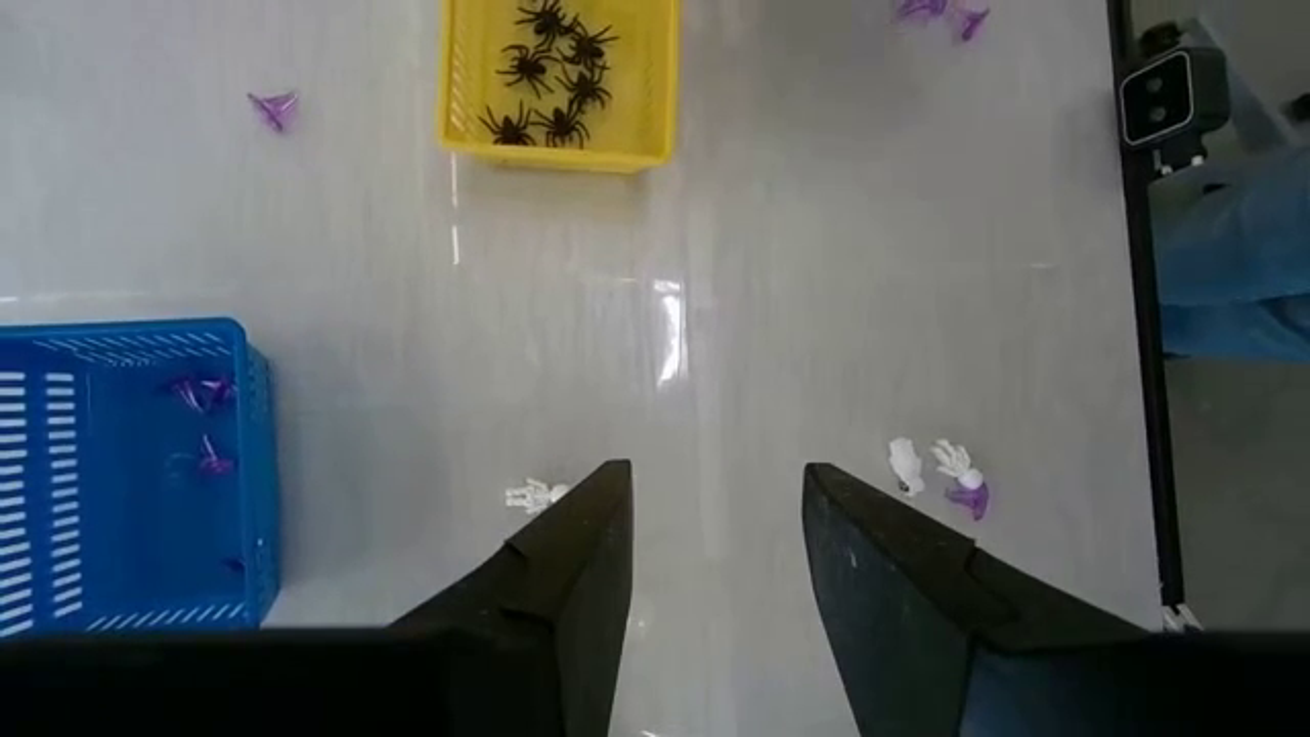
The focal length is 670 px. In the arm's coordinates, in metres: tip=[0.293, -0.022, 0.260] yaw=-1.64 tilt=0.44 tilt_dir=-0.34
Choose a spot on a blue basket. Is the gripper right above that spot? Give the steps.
Blue basket: pixel (138, 533)
Going straight down, the gripper lands at: (620, 444)
Error right in the image ≈ -0.245 m
Error up in the image ≈ -0.044 m
Image right, in the arm's axes = (cos(yaw), sin(yaw)) = (cos(-1.64), sin(-1.64)) = (-0.069, -0.998)
Image up, in the arm's axes = (-sin(yaw), cos(yaw)) = (0.998, -0.069)
Move = error right × image right + error up × image up = -0.245 × (-0.069, -0.998) + (-0.044) × (0.998, -0.069) = (-0.027, 0.248) m
Target = tip + move = (0.293, -0.022) + (-0.027, 0.248) = (0.266, 0.226) m
Length of the move = √((-0.027)² + 0.248²) = 0.249 m
Lined up (within 0.02 m)? 0.249 ≥ 0.02, so no
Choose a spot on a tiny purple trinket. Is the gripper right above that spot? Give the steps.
Tiny purple trinket: pixel (275, 105)
Going straight down, the gripper lands at: (620, 444)
Error right in the image ≈ -0.187 m
Error up in the image ≈ 0.182 m
Image right, in the arm's axes = (cos(yaw), sin(yaw)) = (cos(-1.64), sin(-1.64)) = (-0.069, -0.998)
Image up, in the arm's axes = (-sin(yaw), cos(yaw)) = (0.998, -0.069)
Move = error right × image right + error up × image up = -0.187 × (-0.069, -0.998) + 0.182 × (0.998, -0.069) = (0.195, 0.174) m
Target = tip + move = (0.293, -0.022) + (0.195, 0.174) = (0.488, 0.152) m
Length of the move = √(0.195² + 0.174²) = 0.261 m
Lined up (within 0.02 m)? 0.261 ≥ 0.02, so no
